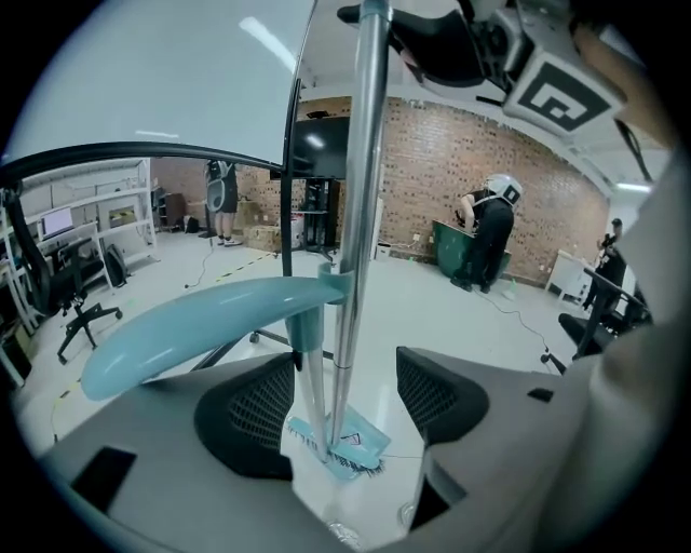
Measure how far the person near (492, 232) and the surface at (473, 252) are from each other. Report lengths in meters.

0.3 m

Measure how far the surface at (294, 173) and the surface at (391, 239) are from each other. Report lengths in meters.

1.6 m

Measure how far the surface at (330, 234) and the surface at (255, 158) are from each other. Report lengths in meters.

2.0 m

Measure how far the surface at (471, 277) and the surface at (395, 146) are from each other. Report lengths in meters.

2.0 m

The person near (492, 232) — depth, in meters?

1.4 m

